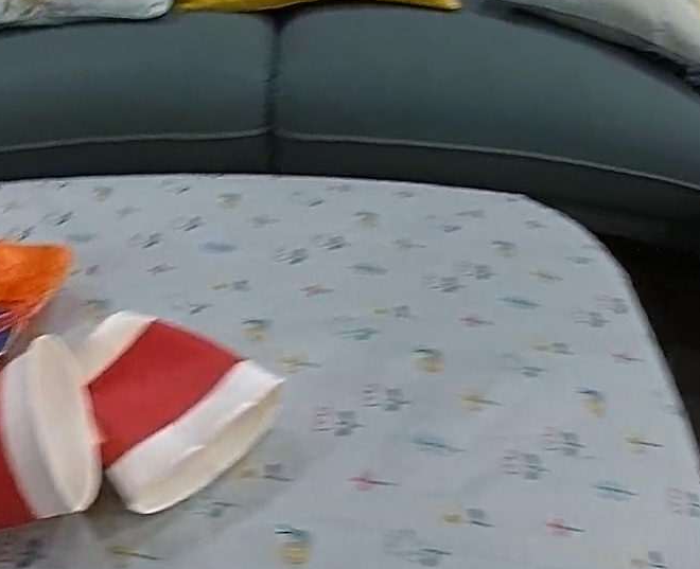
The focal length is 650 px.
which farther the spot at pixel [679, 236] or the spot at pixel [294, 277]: The spot at pixel [679, 236]
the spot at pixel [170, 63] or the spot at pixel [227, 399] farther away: The spot at pixel [170, 63]
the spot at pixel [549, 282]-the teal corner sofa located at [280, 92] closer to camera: The spot at pixel [549, 282]
